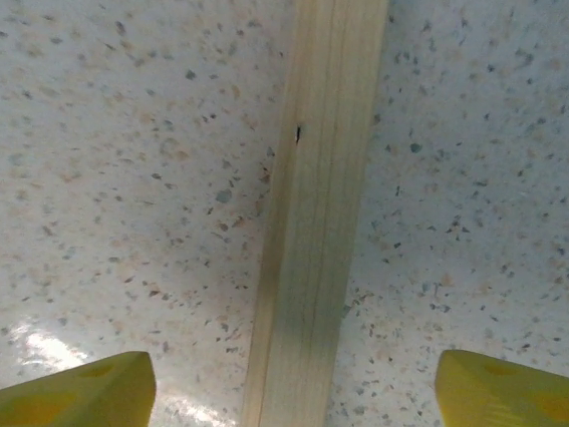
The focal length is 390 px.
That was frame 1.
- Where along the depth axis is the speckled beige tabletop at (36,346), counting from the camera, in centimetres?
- roughly 13.0cm
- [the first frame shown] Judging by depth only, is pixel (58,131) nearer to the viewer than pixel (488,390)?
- no
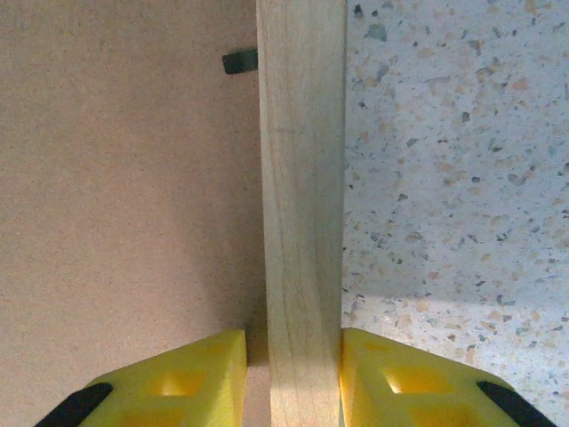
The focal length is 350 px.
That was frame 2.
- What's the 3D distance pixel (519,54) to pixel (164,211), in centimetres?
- roughly 10.5cm
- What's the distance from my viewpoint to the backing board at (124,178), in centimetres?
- roughly 10.6cm
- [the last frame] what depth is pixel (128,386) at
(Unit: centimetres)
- roughly 6.3cm
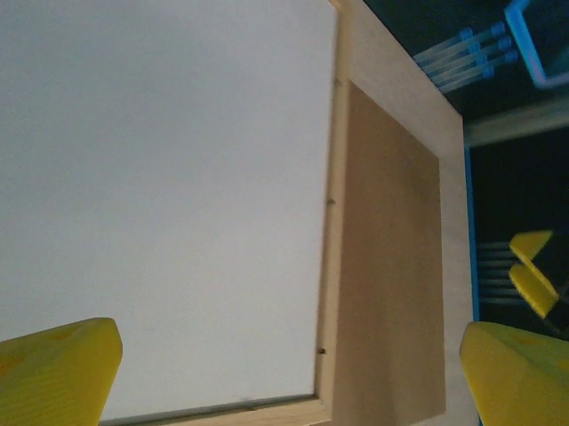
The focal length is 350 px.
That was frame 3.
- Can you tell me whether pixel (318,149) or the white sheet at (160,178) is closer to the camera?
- the white sheet at (160,178)
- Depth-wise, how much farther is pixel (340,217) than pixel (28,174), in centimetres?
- roughly 18.6cm
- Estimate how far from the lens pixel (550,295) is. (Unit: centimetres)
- roughly 38.7cm
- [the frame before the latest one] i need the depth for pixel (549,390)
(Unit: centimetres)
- roughly 10.6cm
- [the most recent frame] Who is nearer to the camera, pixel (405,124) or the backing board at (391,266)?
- the backing board at (391,266)
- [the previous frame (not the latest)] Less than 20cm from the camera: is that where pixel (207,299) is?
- yes
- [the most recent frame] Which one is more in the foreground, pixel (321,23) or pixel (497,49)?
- pixel (321,23)
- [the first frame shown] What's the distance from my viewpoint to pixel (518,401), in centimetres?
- roughly 6.4cm
